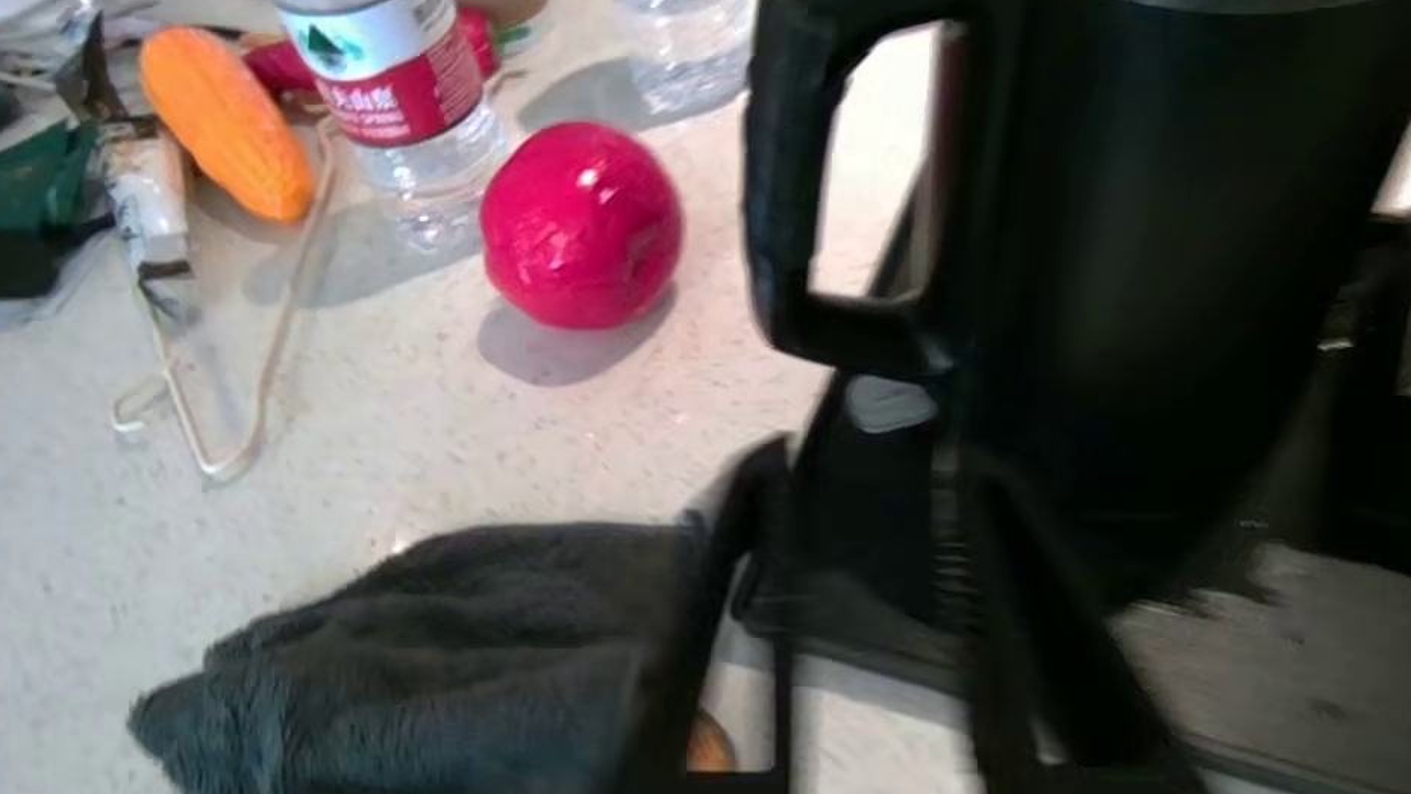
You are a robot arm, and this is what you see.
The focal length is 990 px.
Q1. Which sits in front relative to the camera, the red ball or the black tray?
A1. The black tray is in front.

Q2. Looking at the red ball, how wide is it (cm)?
A2. Somewhere near 7.7 cm.

Q3. Tell me the distance from the viewpoint to the dark grey cloth. Answer in cm.
A3. 28.2 cm, roughly.

Q4. how far between the black tray and the red ball
Answer in cm.
A4. 31.8 cm or so.

